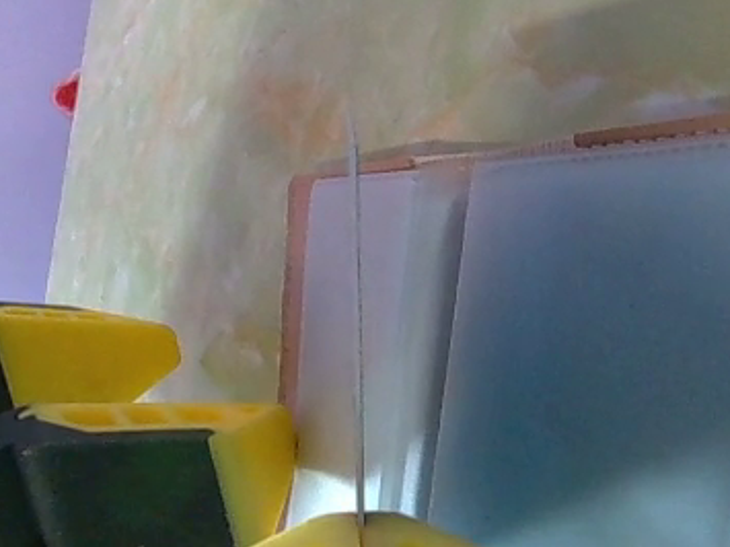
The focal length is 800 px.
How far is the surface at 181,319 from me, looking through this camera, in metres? About 0.30 metres from the camera.
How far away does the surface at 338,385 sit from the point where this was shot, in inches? Its depth is about 7 inches.
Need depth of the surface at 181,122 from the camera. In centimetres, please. I'd say 33 centimetres.
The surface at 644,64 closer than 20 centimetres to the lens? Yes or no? yes
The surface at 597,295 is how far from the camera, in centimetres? Roughly 11 centimetres from the viewpoint.
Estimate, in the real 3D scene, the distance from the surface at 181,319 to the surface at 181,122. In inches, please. roughly 3 inches
